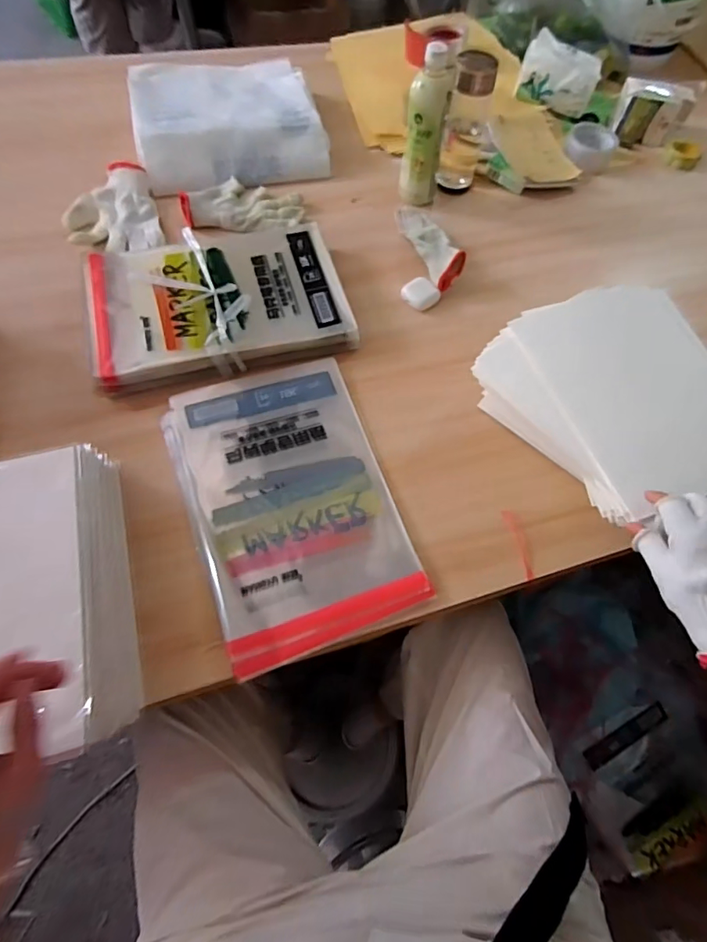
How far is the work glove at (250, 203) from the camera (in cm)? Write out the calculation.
Edges: (178, 200), (306, 211)
True size ≈ 20.5 cm
Size in the image = √((306 - 178)² + (211 - 200)²) = 128 px
Focal length ≈ 490 px
Depth = focal length × true size / size in the image = 490 × 20.5 / 128 = 78.5 cm
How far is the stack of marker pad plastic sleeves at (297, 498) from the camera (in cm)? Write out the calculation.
Edges: (226, 380), (332, 645)
True size ≈ 33.0 cm
Size in the image = √((332 - 226)² + (645 - 380)²) = 285 px
Depth = focal length × true size / size in the image = 490 × 33.0 / 285 = 56.7 cm
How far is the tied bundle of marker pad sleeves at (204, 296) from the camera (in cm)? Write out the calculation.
Edges: (89, 327), (342, 285)
True size ≈ 35.2 cm
Size in the image = √((342 - 89)² + (327 - 285)²) = 256 px
Depth = focal length × true size / size in the image = 490 × 35.2 / 256 = 67.4 cm
